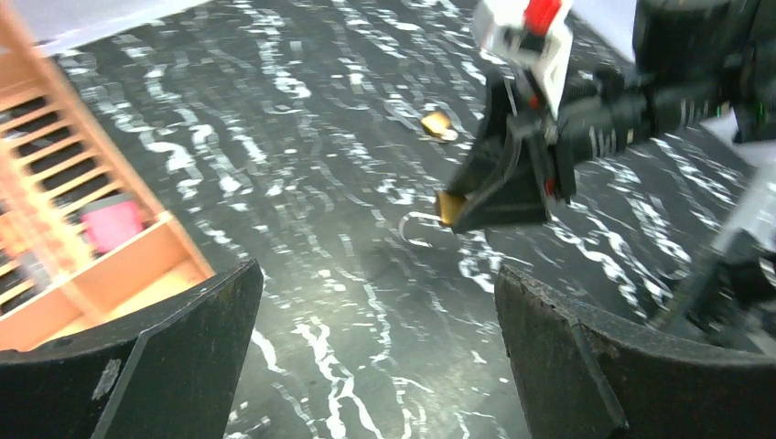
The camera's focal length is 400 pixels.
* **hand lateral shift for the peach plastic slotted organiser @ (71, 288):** left 220 millimetres
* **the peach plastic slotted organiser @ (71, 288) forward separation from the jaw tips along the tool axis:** 62 millimetres
